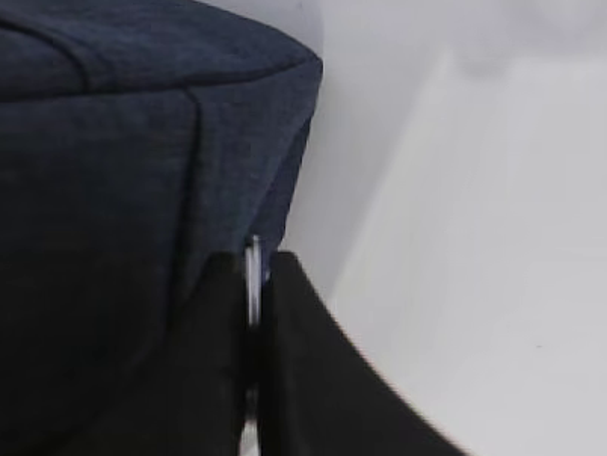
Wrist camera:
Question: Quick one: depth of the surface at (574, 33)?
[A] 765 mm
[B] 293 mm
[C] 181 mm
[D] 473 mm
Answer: C

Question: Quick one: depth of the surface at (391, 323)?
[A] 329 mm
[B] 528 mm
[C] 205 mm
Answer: C

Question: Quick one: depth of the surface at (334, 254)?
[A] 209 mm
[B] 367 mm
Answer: A

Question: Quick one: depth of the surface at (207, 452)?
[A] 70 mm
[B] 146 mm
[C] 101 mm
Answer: A

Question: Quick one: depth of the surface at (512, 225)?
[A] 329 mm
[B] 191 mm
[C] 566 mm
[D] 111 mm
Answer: B

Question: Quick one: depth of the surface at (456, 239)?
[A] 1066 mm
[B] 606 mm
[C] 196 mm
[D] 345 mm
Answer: C

